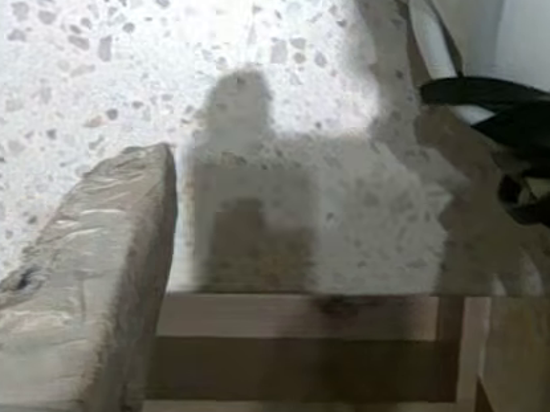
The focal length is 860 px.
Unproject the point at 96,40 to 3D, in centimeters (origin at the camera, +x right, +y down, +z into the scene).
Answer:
(-4.2, -3.9, 20.9)

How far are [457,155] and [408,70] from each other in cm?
2.5

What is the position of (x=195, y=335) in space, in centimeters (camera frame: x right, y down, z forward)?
(-7.8, 13.1, 87.4)

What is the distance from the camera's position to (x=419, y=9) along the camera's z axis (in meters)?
0.17

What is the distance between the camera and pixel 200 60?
20.9cm

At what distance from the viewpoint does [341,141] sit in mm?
214

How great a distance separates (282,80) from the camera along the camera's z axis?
21.1 cm

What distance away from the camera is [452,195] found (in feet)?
0.71

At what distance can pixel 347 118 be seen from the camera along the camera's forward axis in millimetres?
213

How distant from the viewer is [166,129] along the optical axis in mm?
214

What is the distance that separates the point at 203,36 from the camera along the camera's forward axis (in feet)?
0.68

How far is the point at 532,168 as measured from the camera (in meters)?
0.16

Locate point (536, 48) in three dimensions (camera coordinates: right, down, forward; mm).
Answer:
(49, -30, 157)
